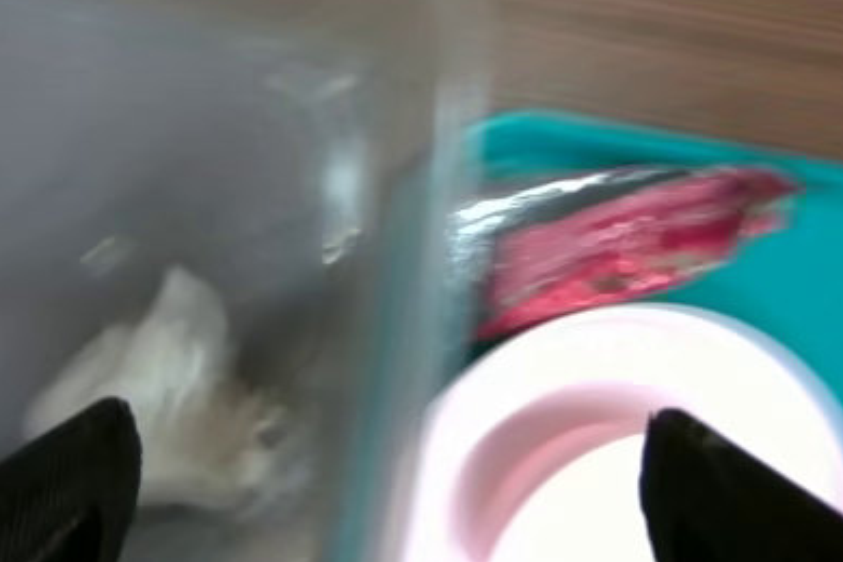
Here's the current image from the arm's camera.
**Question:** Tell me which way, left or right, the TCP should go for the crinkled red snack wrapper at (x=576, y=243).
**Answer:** Right

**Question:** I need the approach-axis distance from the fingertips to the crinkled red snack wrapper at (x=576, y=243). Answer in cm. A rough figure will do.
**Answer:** 14 centimetres

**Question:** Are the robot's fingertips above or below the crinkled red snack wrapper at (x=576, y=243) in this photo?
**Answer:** Below

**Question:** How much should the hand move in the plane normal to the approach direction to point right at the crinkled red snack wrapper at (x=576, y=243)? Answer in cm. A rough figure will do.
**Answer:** Right: 6 centimetres, down: 5 centimetres

